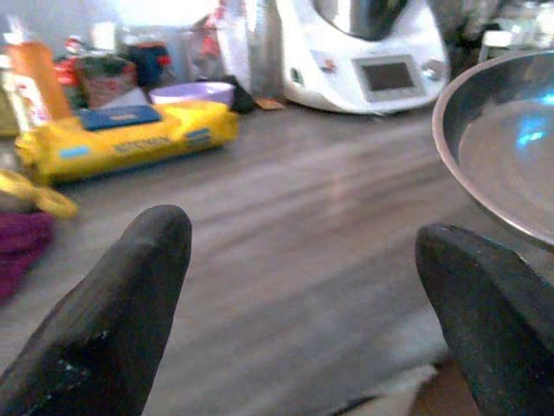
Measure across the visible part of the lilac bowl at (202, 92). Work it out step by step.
Actual size ≈ 13.1 cm
Endpoints: (151, 91), (233, 94)
Size in pixels = √((233 − 151)² + (94 − 91)²) = 82 px
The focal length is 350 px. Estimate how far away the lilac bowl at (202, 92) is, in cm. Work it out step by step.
Depth = focal length × actual size ÷ size in pixels = 350 × 13.1 ÷ 82 = 55.9 cm
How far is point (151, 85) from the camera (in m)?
0.61
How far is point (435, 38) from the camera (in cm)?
60.7
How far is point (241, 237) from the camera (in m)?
0.28
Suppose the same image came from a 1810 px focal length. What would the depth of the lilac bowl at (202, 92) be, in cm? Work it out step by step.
Depth = focal length × actual size ÷ size in pixels = 1810 × 13.1 ÷ 82 = 289.2 cm
